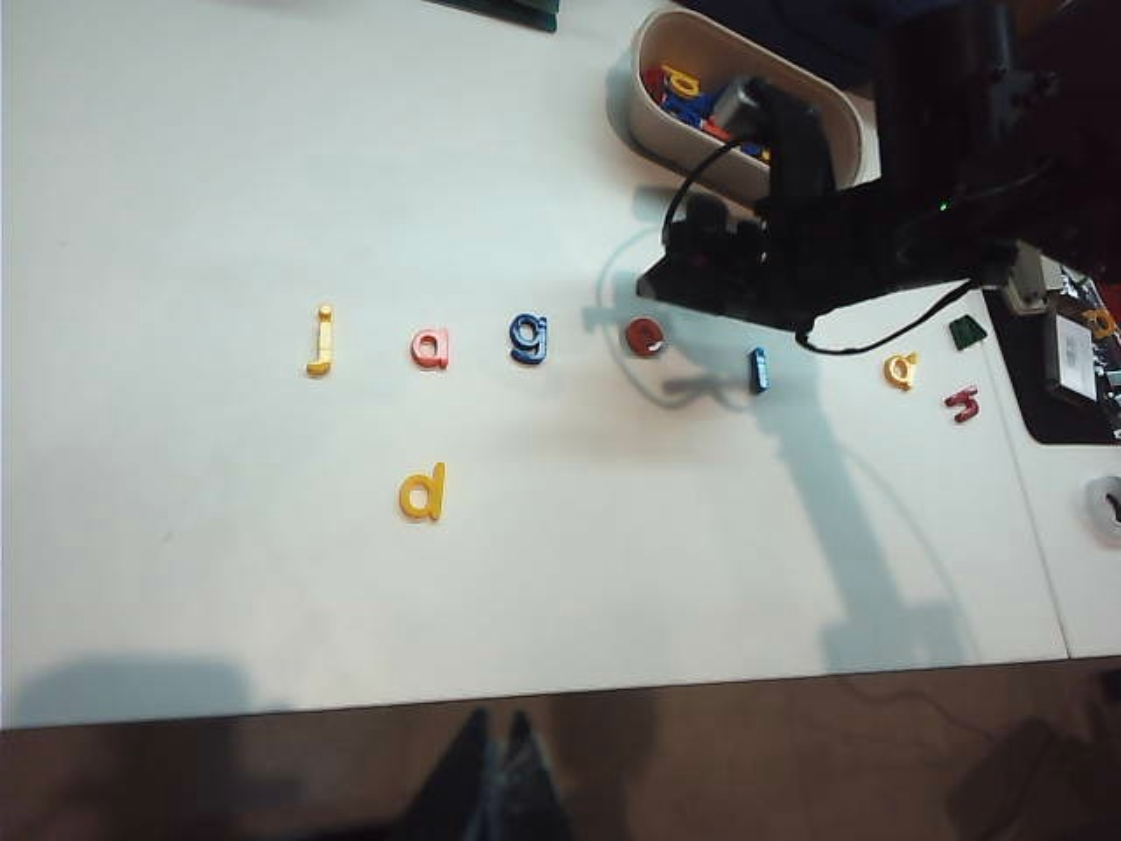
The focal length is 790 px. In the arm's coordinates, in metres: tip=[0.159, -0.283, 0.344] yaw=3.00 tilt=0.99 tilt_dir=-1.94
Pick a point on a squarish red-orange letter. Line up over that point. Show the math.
Squarish red-orange letter: at (431, 349)
Going straight down, the gripper lands at: (274, 791)
Error right in the picture ≈ 0.029 m
Error up in the picture ≈ 0.231 m
Picture right, in the arm's axes = (cos(yaw), sin(yaw)) = (cos(3.00), sin(3.00)) = (-0.990, 0.141)
Picture up, in the arm's axes = (-sin(yaw), cos(yaw)) = (-0.141, -0.990)
Move = error right × picture right + error up × picture up = 0.029 × (-0.990, 0.141) + 0.231 × (-0.141, -0.990) = (-0.061, -0.225) m
Target = tip + move = (0.159, -0.283) + (-0.061, -0.225) = (0.098, -0.508) m
Distance to move = √((-0.061)² + (-0.225)²) = 0.233 m
Lined up before moving (within 0.02 m)? 0.233 ≥ 0.02, so no
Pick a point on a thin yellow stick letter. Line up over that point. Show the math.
Thin yellow stick letter: at (321, 340)
Going straight down, the gripper lands at: (274, 791)
Error right in the picture ≈ -0.032 m (measured parallel to the ground, though from here the point appears right of the landing spot)
Error up in the picture ≈ 0.223 m
Picture right, in the arm's axes = (cos(yaw), sin(yaw)) = (cos(3.00), sin(3.00)) = (-0.990, 0.141)
Picture up, in the arm's axes = (-sin(yaw), cos(yaw)) = (-0.141, -0.990)
Move = error right × picture right + error up × picture up = -0.032 × (-0.990, 0.141) + 0.223 × (-0.141, -0.990) = (0.000, -0.225) m
Target = tip + move = (0.159, -0.283) + (0.000, -0.225) = (0.159, -0.508) m
Distance to move = √(0.000² + (-0.225)²) = 0.225 m
Lined up before moving (within 0.02 m)? 0.225 ≥ 0.02, so no
